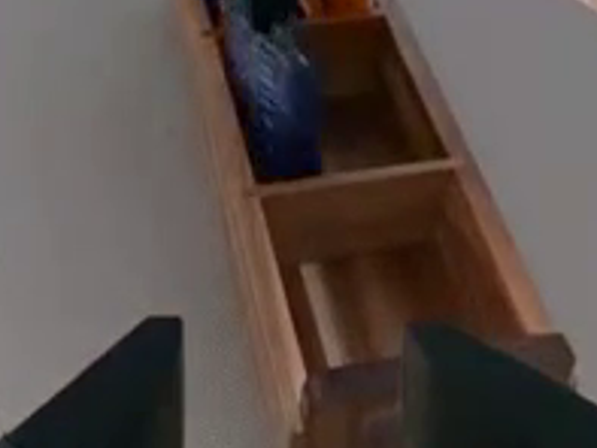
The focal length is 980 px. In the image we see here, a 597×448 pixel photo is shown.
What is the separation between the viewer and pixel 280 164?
33.2 centimetres

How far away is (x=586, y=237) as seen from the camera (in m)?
0.363

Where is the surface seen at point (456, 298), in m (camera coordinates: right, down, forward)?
(0.051, 0.024, 0.330)

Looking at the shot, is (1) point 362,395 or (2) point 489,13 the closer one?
(1) point 362,395

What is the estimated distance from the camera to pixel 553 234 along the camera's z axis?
0.363m

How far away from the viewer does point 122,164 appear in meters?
0.375

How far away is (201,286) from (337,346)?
0.179 ft

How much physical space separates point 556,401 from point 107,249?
0.279 m

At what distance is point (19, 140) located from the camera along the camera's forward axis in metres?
0.381

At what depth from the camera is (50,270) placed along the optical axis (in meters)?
0.342

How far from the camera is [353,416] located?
10.12 inches

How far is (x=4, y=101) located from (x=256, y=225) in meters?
0.155

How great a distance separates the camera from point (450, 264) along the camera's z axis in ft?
1.087

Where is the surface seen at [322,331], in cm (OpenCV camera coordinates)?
(0.7, 3.5, 32.2)

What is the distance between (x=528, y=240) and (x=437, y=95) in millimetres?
65

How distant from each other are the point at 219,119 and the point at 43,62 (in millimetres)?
125

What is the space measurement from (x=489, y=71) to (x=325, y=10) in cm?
8.6

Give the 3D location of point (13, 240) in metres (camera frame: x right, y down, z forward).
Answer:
(-0.104, 0.006, 0.351)

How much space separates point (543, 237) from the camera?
36.2 centimetres
